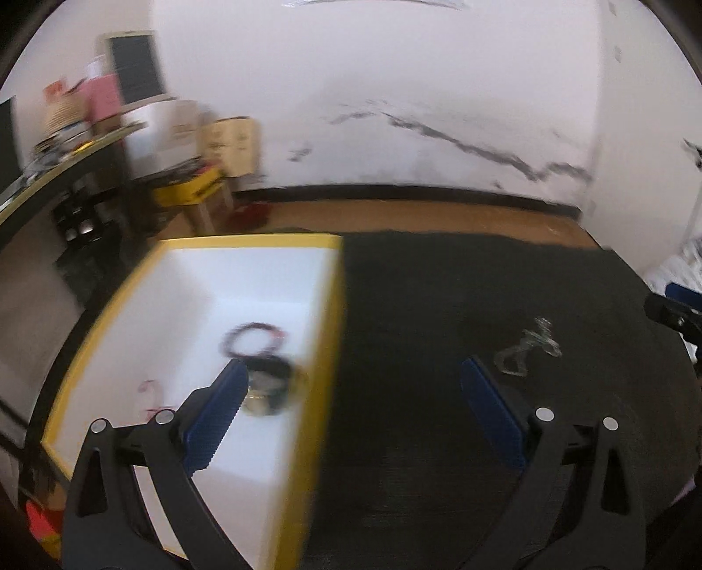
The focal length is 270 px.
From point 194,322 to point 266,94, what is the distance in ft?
4.66

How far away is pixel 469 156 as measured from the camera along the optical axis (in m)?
1.36

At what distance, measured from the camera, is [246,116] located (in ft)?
4.09

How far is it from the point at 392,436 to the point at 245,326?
0.22 metres

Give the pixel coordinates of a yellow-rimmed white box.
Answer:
[327, 333]

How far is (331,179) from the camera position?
153.4cm

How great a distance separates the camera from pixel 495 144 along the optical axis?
1284 millimetres

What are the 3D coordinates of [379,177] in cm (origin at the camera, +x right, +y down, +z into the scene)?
(16.4, -63.0, 150.6)

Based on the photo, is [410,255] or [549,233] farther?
[549,233]

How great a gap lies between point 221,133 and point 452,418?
1.58 m

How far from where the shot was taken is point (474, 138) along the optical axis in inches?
50.70

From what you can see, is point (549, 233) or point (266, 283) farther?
point (549, 233)

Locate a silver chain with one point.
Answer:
(527, 349)

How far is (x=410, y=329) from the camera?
0.32m

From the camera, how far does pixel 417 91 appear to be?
114.8 centimetres

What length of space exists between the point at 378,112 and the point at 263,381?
1.46 m

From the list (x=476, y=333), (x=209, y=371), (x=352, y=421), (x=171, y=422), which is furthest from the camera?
(x=476, y=333)

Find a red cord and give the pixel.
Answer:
(161, 408)

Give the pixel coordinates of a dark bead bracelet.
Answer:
[254,340]

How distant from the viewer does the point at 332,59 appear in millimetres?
1047

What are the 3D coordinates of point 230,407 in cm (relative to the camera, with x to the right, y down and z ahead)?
(-4.6, 4.7, 8.7)
